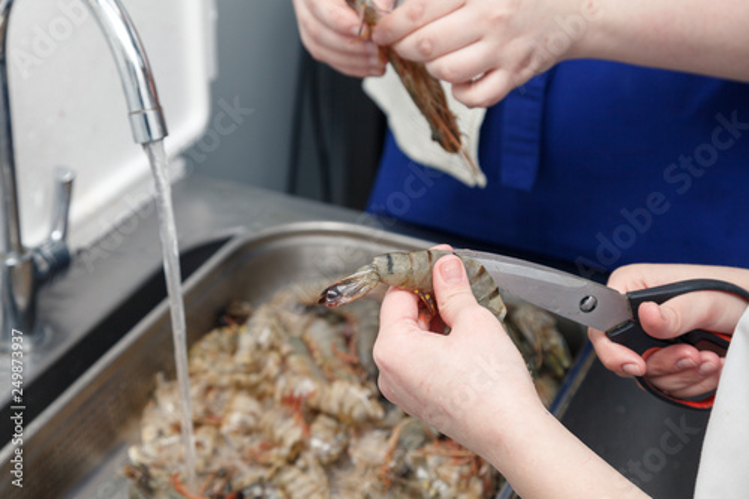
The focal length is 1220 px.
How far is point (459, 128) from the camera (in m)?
0.918
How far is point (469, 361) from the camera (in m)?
0.625
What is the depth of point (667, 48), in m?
0.773
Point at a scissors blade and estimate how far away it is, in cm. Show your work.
Pixel: (556, 291)
Opposite edges: (456, 252), (631, 318)
Size in pixels = √((631 − 456)² + (318 − 252)²) = 187 px
Real size ≈ 10.9 cm
Depth = focal length × real size ÷ size in pixels = 1220 × 10.9 ÷ 187 = 71.1 cm
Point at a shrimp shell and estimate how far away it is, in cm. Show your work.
Pixel: (412, 280)
Opposite edges: (325, 288), (496, 285)
Size in pixels = √((496 − 325)² + (288 − 285)²) = 171 px
Real size ≈ 9.7 cm
Depth = focal length × real size ÷ size in pixels = 1220 × 9.7 ÷ 171 = 69.2 cm
